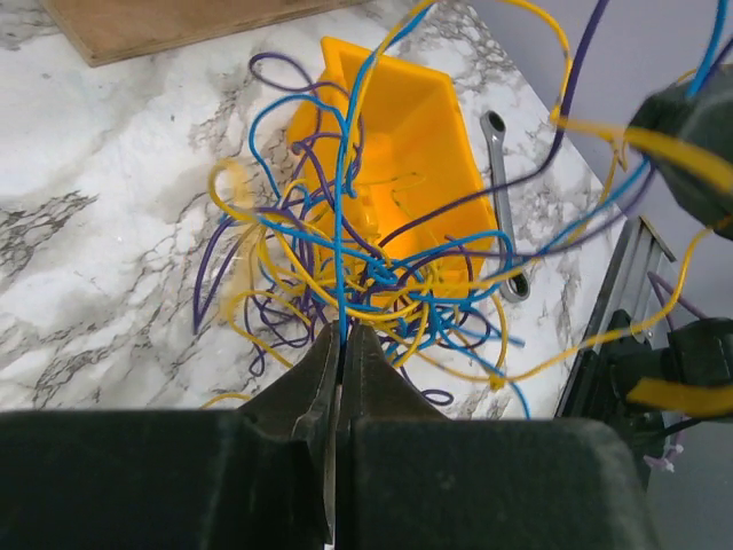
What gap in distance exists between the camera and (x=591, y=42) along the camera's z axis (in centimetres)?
57.5

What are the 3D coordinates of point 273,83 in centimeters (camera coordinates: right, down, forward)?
(-7.9, -16.1, 36.3)

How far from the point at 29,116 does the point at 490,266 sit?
0.373m

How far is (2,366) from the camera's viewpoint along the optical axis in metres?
0.213

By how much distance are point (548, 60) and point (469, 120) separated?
0.211 meters

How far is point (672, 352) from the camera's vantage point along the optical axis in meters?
0.433

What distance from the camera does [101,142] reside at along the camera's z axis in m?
0.272

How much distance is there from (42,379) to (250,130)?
21.2cm

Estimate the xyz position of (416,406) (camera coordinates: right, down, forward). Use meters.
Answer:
(0.009, 0.023, 0.082)

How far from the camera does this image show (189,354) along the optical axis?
26.2 cm

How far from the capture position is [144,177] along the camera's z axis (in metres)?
0.281

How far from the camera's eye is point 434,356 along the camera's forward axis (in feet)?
1.200

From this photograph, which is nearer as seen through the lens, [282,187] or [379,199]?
[282,187]

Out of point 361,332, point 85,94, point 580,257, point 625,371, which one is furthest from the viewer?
point 580,257

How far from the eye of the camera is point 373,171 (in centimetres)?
39.4

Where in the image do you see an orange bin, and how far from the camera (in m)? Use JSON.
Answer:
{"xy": [395, 126], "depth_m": 0.399}

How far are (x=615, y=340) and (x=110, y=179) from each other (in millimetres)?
522

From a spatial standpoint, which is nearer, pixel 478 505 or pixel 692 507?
pixel 478 505
